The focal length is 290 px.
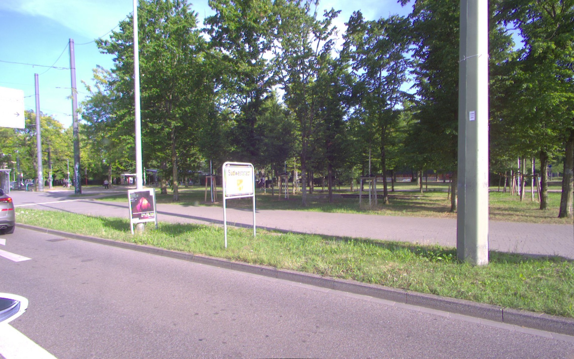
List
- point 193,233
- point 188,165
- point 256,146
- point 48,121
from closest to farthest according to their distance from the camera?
point 193,233
point 256,146
point 188,165
point 48,121

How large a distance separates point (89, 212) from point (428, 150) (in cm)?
1420

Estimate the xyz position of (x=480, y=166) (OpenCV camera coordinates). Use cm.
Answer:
(299, -28, 454)

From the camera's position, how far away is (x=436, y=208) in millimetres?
11982

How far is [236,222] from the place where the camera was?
8.46 m

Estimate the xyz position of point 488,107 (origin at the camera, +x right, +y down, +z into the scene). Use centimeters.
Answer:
(310, -114, 451)

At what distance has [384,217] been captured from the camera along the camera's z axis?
9355 millimetres

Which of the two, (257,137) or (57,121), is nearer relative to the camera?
(257,137)

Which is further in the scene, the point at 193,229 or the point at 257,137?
the point at 257,137

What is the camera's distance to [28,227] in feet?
34.0

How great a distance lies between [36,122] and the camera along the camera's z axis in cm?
3988

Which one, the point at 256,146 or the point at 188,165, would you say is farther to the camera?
the point at 188,165

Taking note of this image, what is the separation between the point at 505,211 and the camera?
10.7m

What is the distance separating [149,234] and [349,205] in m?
8.08

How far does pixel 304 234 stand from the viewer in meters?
7.03

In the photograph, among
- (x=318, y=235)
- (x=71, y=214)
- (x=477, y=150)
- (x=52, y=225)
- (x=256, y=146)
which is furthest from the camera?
(x=256, y=146)

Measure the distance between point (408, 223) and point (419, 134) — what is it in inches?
163

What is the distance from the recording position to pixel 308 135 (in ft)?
40.3

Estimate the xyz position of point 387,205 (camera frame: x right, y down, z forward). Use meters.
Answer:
(4.62, 0.89, 13.52)

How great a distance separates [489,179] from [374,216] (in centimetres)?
519

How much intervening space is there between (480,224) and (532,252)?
1609mm

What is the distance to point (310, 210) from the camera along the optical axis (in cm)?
1165

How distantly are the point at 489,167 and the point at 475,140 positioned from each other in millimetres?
465
